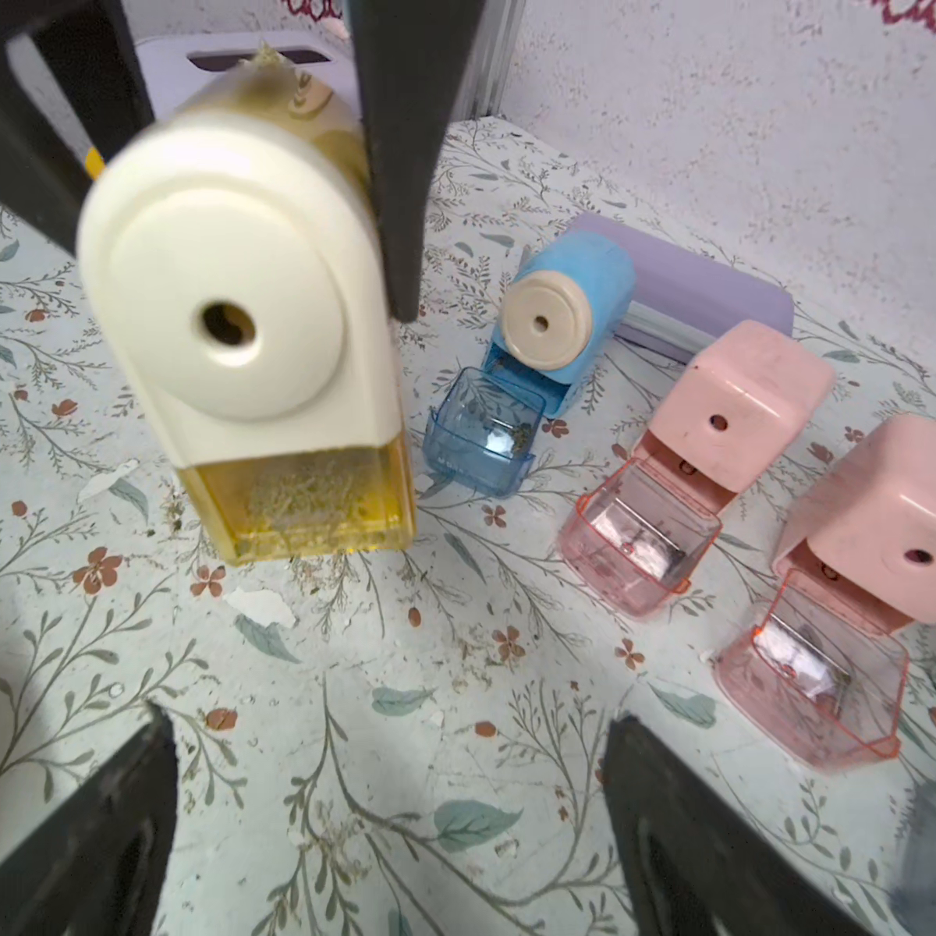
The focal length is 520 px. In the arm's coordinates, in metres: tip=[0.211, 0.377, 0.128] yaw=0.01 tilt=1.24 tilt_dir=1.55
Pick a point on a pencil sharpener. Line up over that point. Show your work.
Pencil sharpener: at (907, 531)
Spot straight below the gripper: (362, 868)
Error right in the picture ≈ 0.210 m
Error up in the picture ≈ 0.098 m
Picture right, in the arm's axes = (cos(yaw), sin(yaw)) = (cos(0.01), sin(0.01)) = (1.000, 0.010)
Picture up, in the arm's axes = (-sin(yaw), cos(yaw)) = (-0.010, 1.000)
Move = error right × picture right + error up × picture up = 0.210 × (1.000, 0.010) + 0.098 × (-0.010, 1.000) = (0.209, 0.100) m
Goal = tip + move = (0.211, 0.377) + (0.209, 0.100) = (0.420, 0.477) m
Distance to move = √(0.209² + 0.100²) = 0.232 m
Lined up before the move (within 0.02 m)? 0.232 ≥ 0.02, so no
